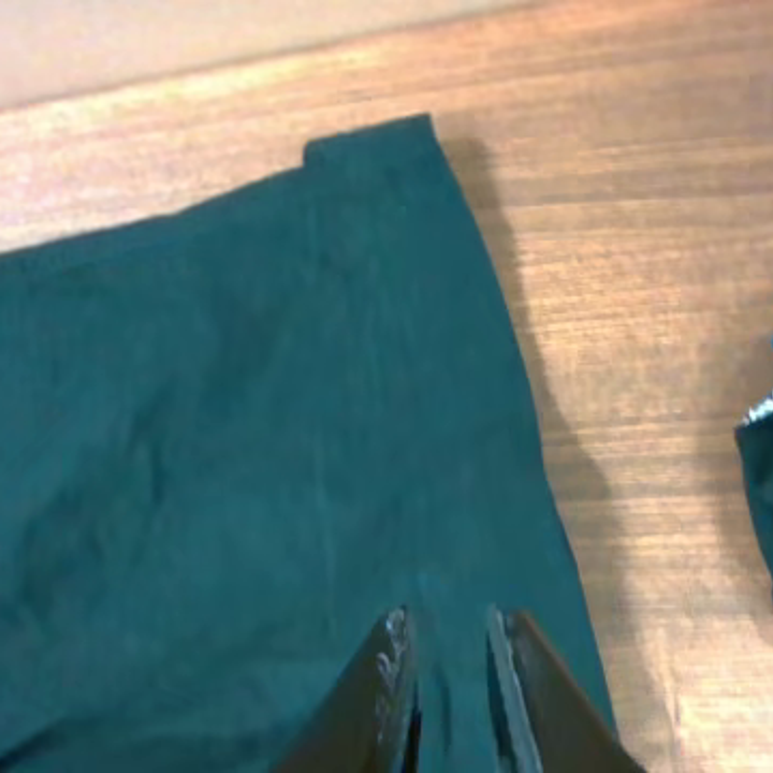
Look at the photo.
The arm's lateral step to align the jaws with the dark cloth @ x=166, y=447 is 12.3 centimeters left.
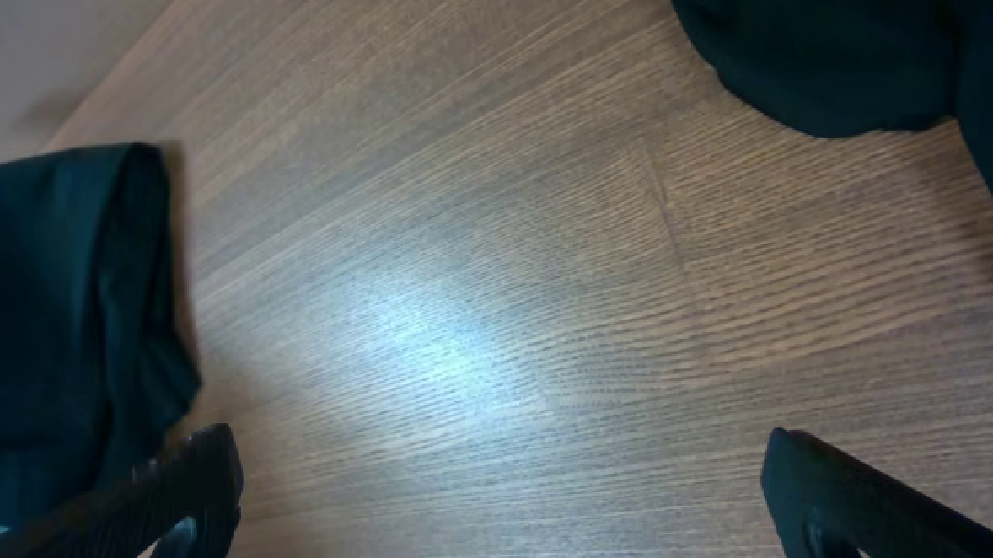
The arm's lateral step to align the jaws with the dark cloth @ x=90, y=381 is 29.8 centimeters left.
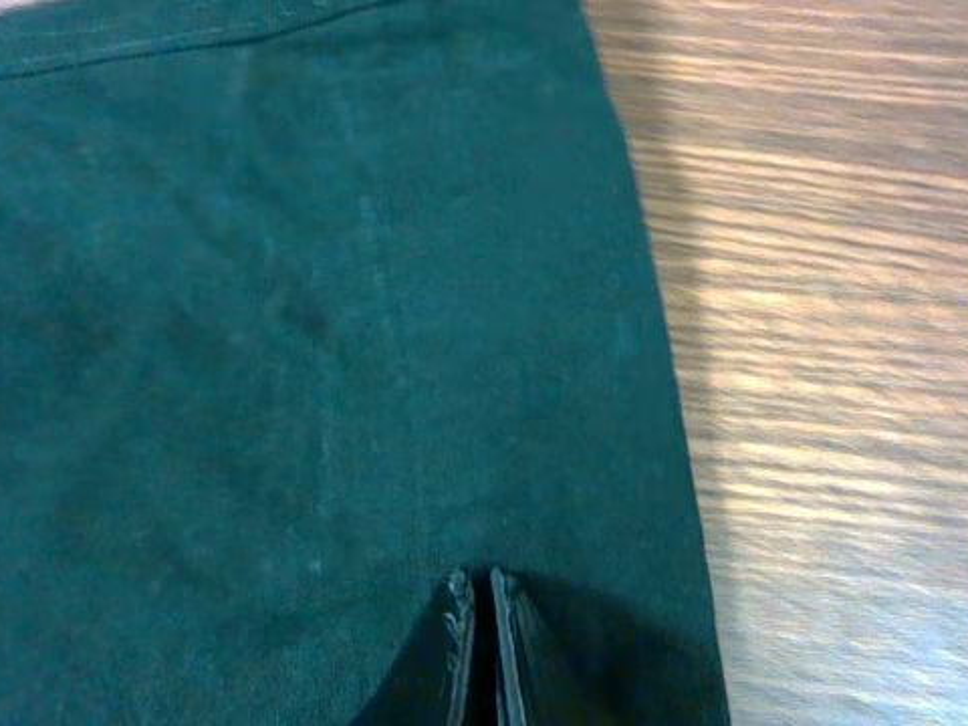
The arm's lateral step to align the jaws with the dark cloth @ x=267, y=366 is 4.2 centimeters left.
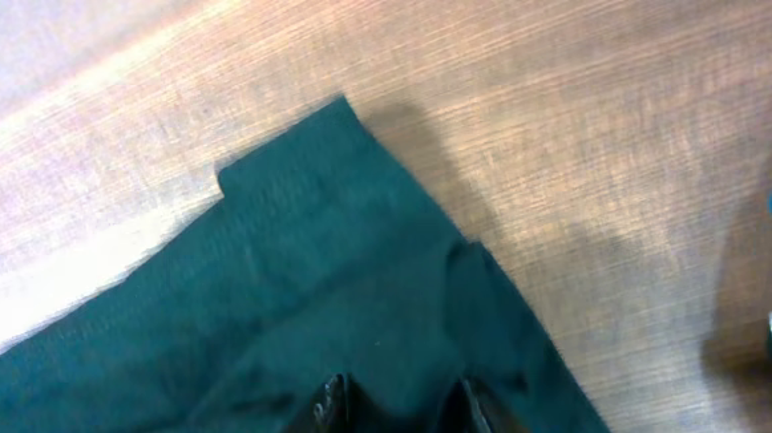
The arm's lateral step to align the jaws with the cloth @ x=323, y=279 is 3.2 centimeters left.
